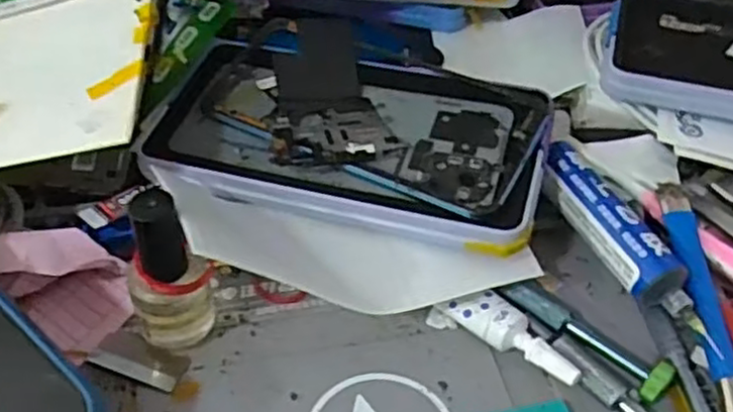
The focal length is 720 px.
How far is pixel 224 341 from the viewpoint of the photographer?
12.46 inches

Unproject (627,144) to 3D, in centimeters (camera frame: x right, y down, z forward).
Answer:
(14.2, -3.3, 39.4)

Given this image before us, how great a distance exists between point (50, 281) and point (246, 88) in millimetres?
138

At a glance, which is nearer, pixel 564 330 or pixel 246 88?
pixel 564 330

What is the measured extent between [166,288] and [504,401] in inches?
5.78

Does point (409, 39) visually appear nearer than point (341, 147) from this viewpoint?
No

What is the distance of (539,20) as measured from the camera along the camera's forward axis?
45.5 centimetres

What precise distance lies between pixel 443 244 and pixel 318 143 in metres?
0.079

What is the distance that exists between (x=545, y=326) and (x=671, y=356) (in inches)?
2.13

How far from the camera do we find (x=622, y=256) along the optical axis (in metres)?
0.323

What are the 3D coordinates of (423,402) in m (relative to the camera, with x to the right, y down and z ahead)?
(0.024, 0.081, 0.301)

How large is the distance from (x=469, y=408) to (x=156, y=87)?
0.761ft

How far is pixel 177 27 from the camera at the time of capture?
0.407m

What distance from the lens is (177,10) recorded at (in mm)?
411

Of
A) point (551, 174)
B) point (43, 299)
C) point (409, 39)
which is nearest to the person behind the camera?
point (43, 299)

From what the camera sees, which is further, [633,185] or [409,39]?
[409,39]

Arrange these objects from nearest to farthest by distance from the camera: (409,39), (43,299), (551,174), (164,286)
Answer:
1. (164,286)
2. (43,299)
3. (551,174)
4. (409,39)

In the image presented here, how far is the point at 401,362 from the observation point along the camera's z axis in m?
0.313

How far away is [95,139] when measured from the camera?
0.304 metres

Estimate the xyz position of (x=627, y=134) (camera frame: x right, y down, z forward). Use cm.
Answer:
(14.3, -3.9, 39.8)

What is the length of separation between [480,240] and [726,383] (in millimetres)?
118

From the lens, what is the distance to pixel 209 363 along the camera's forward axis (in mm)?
309

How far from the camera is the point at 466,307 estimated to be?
1.056 feet
